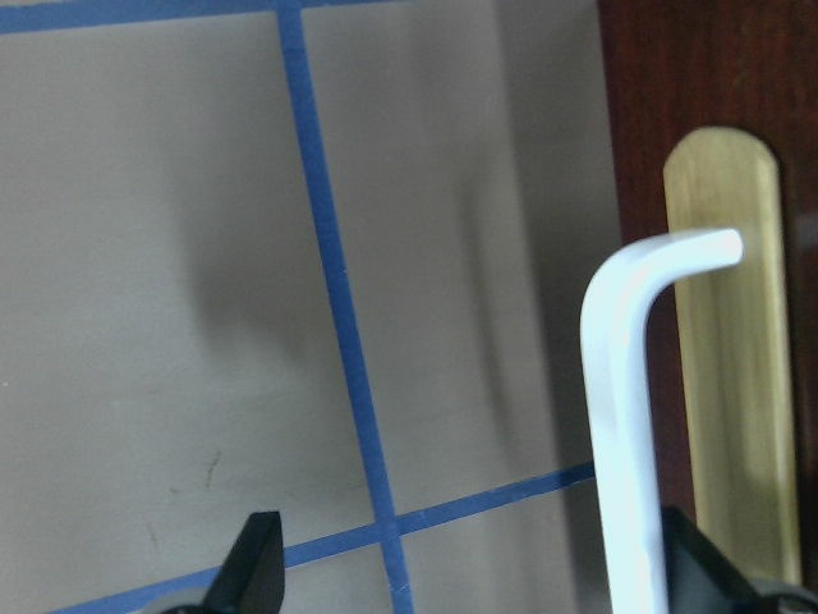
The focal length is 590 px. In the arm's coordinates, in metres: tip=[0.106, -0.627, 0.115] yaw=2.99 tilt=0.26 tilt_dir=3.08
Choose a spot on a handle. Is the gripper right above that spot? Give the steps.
Handle: at (623, 291)
Spot straight below the gripper: (376, 412)
Offset right in the picture: about 0.030 m
Offset up in the picture: about 0.062 m
Picture right, in the arm's axes = (cos(yaw), sin(yaw)) = (cos(2.99), sin(2.99)) = (-0.989, 0.151)
Picture up, in the arm's axes = (-sin(yaw), cos(yaw)) = (-0.151, -0.989)
Move = offset right * picture right + offset up * picture up = 0.030 * (-0.989, 0.151) + 0.062 * (-0.151, -0.989) = (-0.039, -0.057) m
Target = tip + move = (0.106, -0.627) + (-0.039, -0.057) = (0.067, -0.684) m
Distance to move = sqrt((-0.039)^2 + (-0.057)^2) = 0.069 m
Lined up (within 0.02 m)? 0.069 >= 0.02, so no
